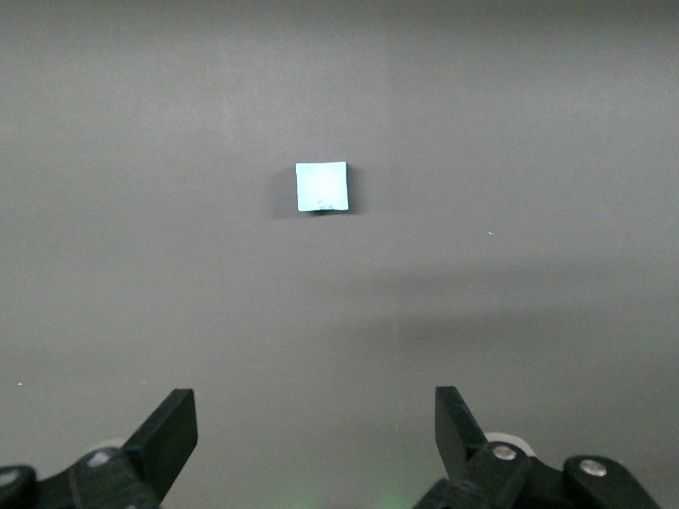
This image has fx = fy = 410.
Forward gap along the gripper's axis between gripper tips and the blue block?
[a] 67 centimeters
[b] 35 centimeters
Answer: [b]
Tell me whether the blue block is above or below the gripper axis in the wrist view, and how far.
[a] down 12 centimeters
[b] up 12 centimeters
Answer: [b]
